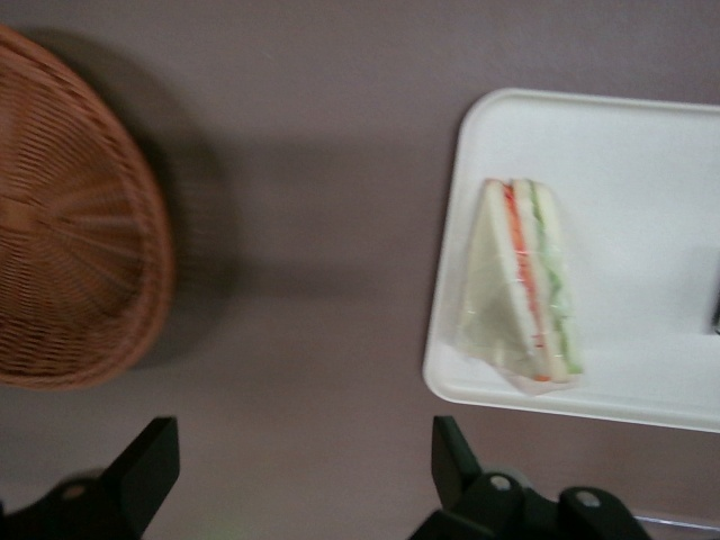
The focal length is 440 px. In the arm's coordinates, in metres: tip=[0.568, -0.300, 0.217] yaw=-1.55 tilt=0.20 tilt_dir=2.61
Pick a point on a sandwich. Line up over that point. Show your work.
Sandwich: pixel (515, 320)
Spot straight below the gripper: (372, 257)
Offset right in the picture ≈ 0.113 m
Offset up in the picture ≈ -0.042 m
Picture right, in the arm's axes = (cos(yaw), sin(yaw)) = (cos(-1.55), sin(-1.55)) = (0.021, -1.000)
Picture up, in the arm's axes = (-sin(yaw), cos(yaw)) = (1.000, 0.021)
Move = offset right · picture right + offset up · picture up = 0.113 · (0.021, -1.000) + (-0.042) · (1.000, 0.021) = (-0.040, -0.114) m
New position = tip + move = (0.568, -0.300) + (-0.040, -0.114) = (0.528, -0.414) m
Distance to move = √((-0.040)² + (-0.114)²) = 0.121 m
Lined up before the move (within 0.02 m)? 0.121 ≥ 0.02, so no
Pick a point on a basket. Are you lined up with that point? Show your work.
Basket: pixel (88, 267)
Spot straight below the gripper: (372, 257)
Offset right in the picture ≈ -0.247 m
Offset up in the picture ≈ -0.011 m
Picture right, in the arm's axes = (cos(yaw), sin(yaw)) = (cos(-1.55), sin(-1.55)) = (0.021, -1.000)
Picture up, in the arm's axes = (-sin(yaw), cos(yaw)) = (1.000, 0.021)
Move = offset right · picture right + offset up · picture up = -0.247 · (0.021, -1.000) + (-0.011) · (1.000, 0.021) = (-0.016, 0.247) m
New position = tip + move = (0.568, -0.300) + (-0.016, 0.247) = (0.552, -0.053) m
Distance to move = √((-0.016)² + 0.247²) = 0.248 m
Lined up (within 0.02 m)? 0.248 ≥ 0.02, so no
